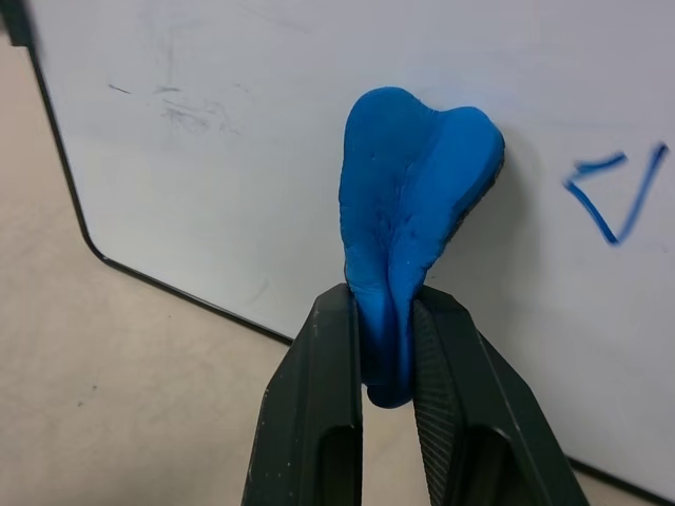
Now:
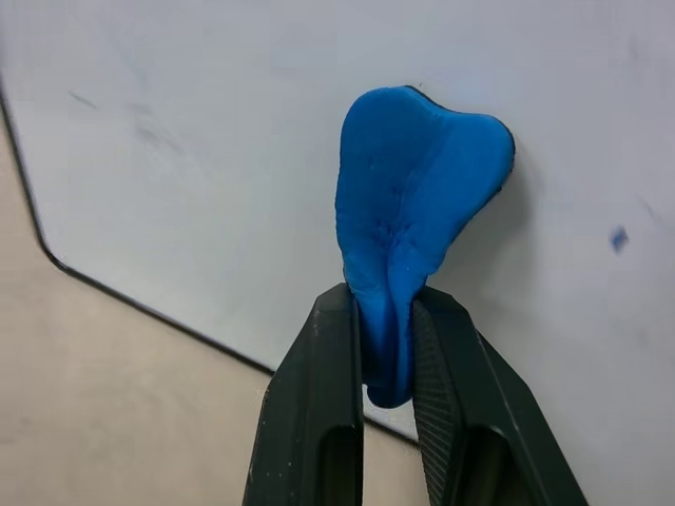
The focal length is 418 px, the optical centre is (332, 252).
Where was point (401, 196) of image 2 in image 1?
moved
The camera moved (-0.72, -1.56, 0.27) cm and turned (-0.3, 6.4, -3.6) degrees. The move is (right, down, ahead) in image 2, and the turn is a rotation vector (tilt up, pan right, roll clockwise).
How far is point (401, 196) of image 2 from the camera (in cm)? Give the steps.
Same point in image 1: it moved, so can't triangulate
Depth: about 9.1 cm
